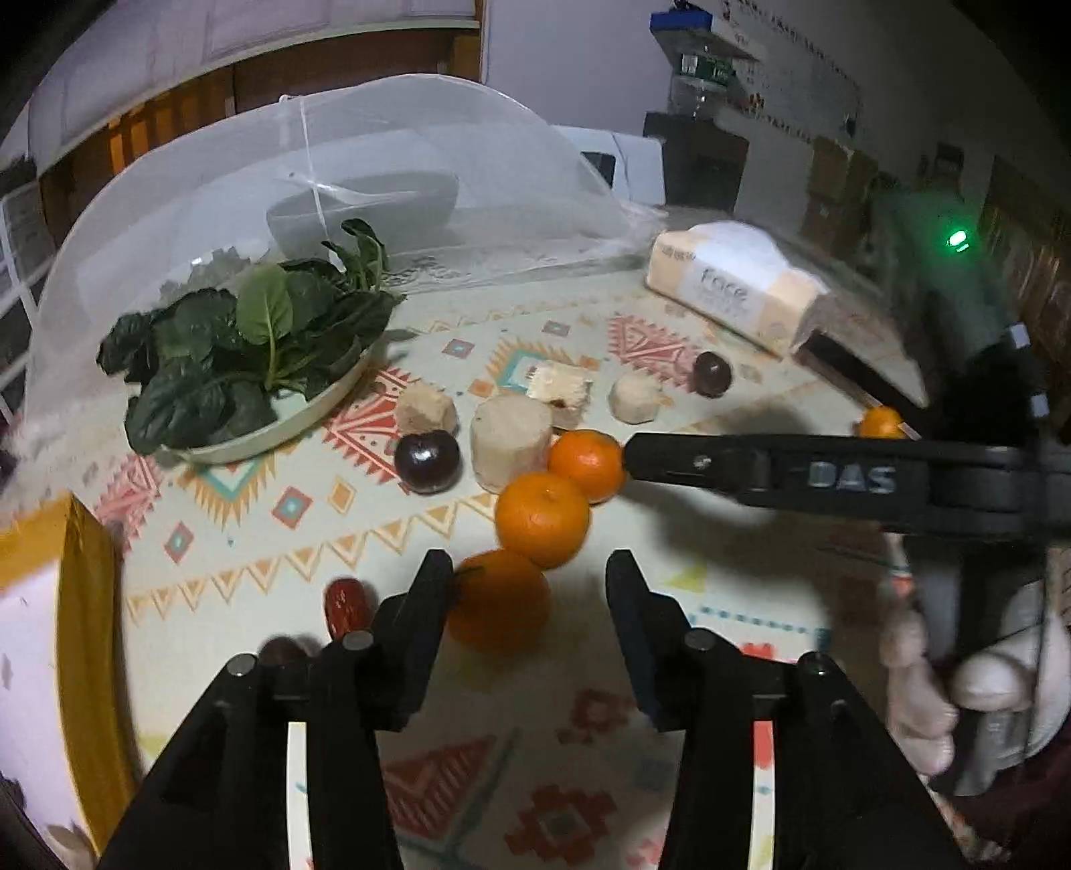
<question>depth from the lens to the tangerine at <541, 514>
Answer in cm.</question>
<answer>14.3 centimeters.</answer>
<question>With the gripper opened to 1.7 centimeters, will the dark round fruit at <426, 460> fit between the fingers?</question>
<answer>No.</answer>
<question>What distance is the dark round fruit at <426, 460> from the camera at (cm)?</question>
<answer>16.9 centimeters.</answer>
